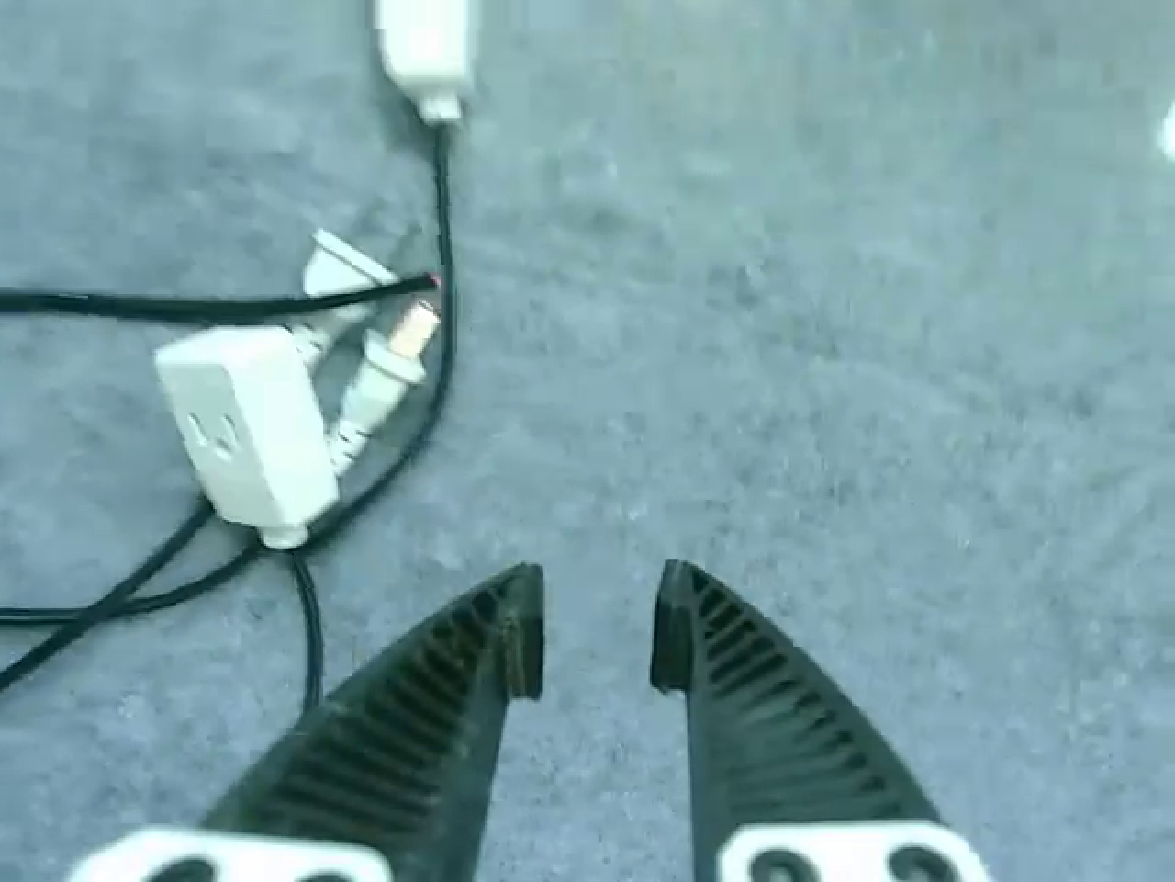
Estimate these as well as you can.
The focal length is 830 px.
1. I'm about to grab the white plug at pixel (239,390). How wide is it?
The white plug at pixel (239,390) measures 0.034 meters across.
